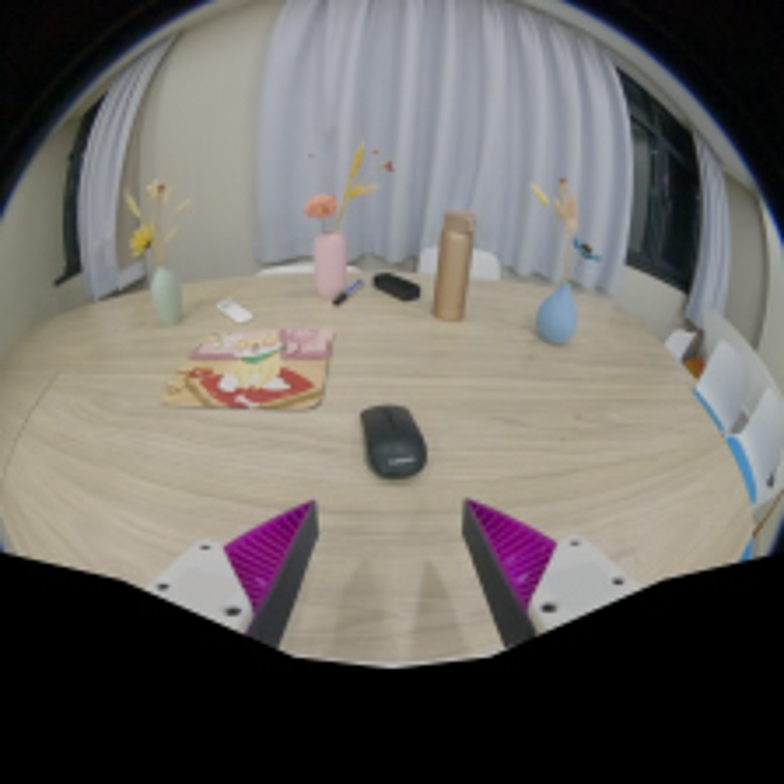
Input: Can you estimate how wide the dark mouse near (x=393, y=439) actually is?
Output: Around 51 millimeters.
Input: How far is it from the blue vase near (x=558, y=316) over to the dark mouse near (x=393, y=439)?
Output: Around 420 millimeters.
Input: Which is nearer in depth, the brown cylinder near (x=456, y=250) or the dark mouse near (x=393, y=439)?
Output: The dark mouse.
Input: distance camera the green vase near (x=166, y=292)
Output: Around 480 millimeters.
